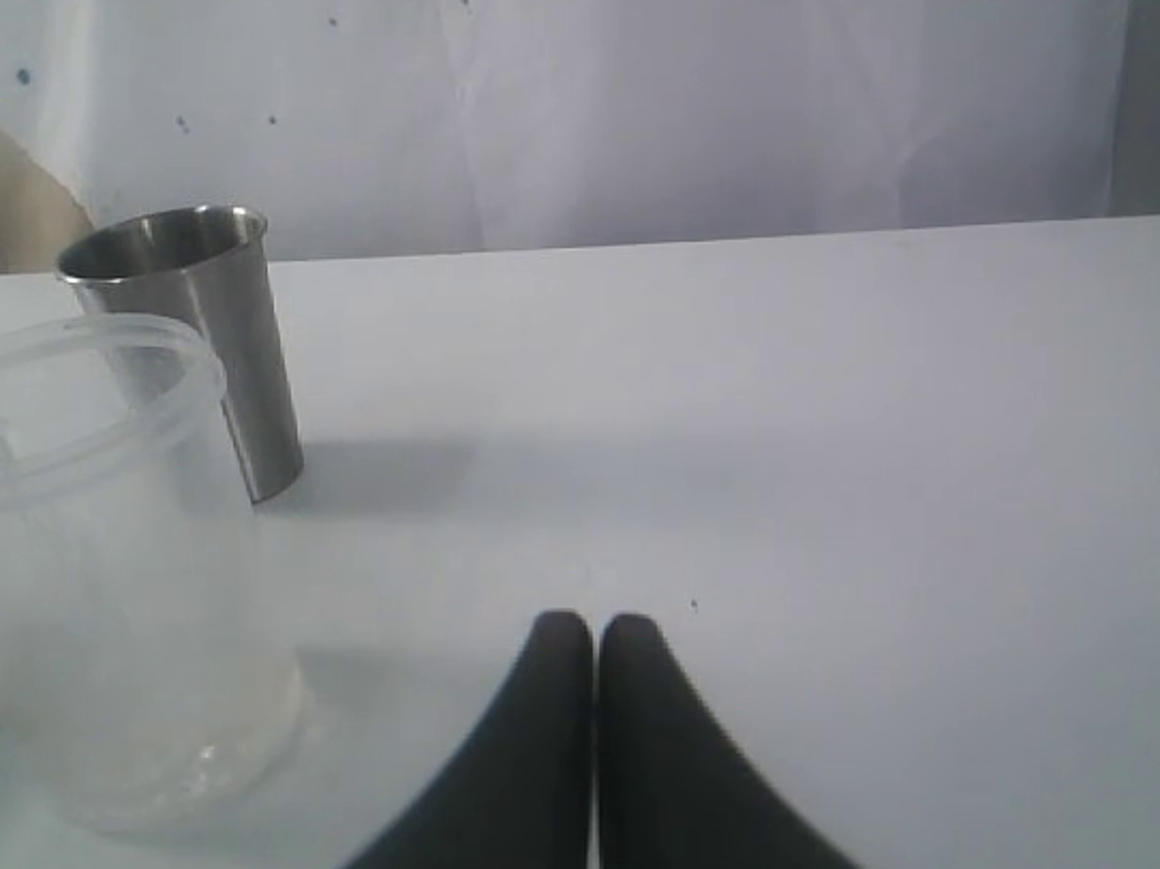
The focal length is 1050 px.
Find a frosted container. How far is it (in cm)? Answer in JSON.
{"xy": [84, 559], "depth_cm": 25.3}
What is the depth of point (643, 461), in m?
0.478
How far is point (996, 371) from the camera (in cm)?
51.4
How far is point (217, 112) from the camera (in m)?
0.752
